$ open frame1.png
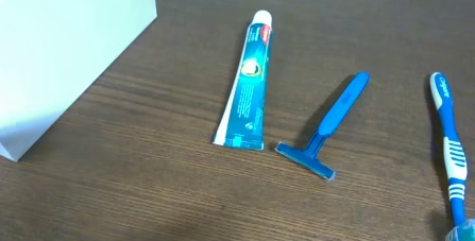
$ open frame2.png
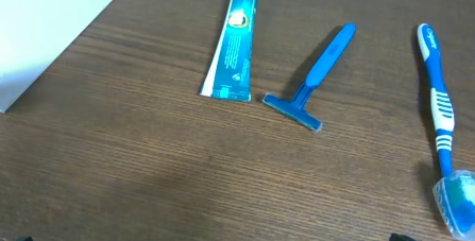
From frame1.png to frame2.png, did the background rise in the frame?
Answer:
yes
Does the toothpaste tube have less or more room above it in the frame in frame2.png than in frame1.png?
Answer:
less
